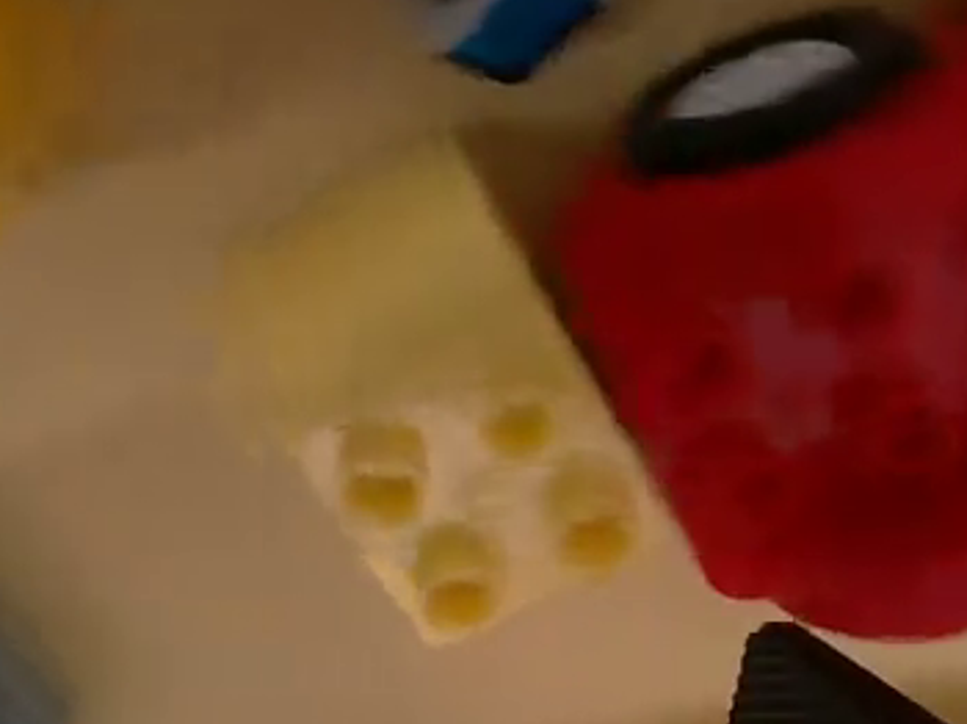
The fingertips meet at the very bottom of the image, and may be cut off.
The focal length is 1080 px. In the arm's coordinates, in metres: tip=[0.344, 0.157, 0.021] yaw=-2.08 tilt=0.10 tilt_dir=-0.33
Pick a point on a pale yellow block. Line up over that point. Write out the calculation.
Pale yellow block: pixel (460, 429)
Spot straight below the gripper: (339, 523)
Gap right in the picture ≈ 0.013 m
Gap up in the picture ≈ 0.012 m
Picture right, in the arm's axes = (cos(yaw), sin(yaw)) = (cos(-2.08), sin(-2.08)) = (-0.487, -0.873)
Picture up, in the arm's axes = (-sin(yaw), cos(yaw)) = (0.873, -0.487)
Move = gap right × picture right + gap up × picture up = 0.013 × (-0.487, -0.873) + 0.012 × (0.873, -0.487) = (0.004, -0.017) m
New position = tip + move = (0.344, 0.157) + (0.004, -0.017) = (0.348, 0.140) m
Distance to move = √(0.004² + (-0.017)²) = 0.017 m
Lined up already (within 0.02 m)? 0.017 < 0.02, so yes
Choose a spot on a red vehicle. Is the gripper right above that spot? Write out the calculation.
Red vehicle: pixel (888, 321)
Spot straight below the gripper: (339, 523)
Gap right in the picture ≈ 0.052 m
Gap up in the picture ≈ 0.028 m
Picture right, in the arm's axes = (cos(yaw), sin(yaw)) = (cos(-2.08), sin(-2.08)) = (-0.487, -0.873)
Picture up, in the arm's axes = (-sin(yaw), cos(yaw)) = (0.873, -0.487)
Move = gap right × picture right + gap up × picture up = 0.052 × (-0.487, -0.873) + 0.028 × (0.873, -0.487) = (-0.001, -0.059) m
New position = tip + move = (0.344, 0.157) + (-0.001, -0.059) = (0.343, 0.098) m
Distance to move = √((-0.001)² + (-0.059)²) = 0.059 m
Lined up (within 0.02 m)? 0.059 ≥ 0.02, so no
